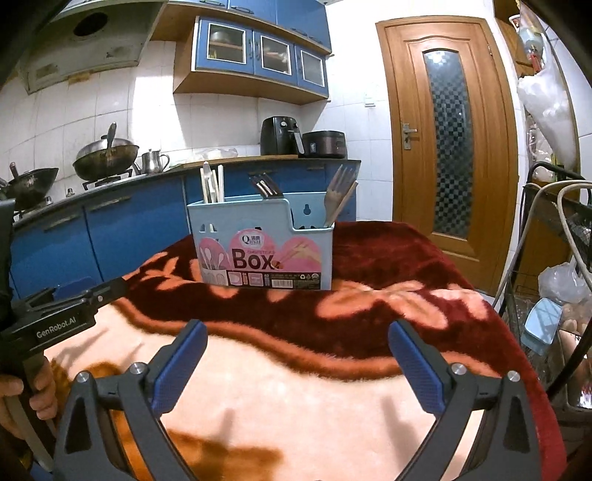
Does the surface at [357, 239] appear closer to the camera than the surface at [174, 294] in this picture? Nope
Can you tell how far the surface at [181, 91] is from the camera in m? 0.918 metres
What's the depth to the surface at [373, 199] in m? 1.536 metres
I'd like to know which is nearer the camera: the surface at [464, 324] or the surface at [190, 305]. The surface at [464, 324]
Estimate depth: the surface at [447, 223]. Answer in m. 1.223 metres
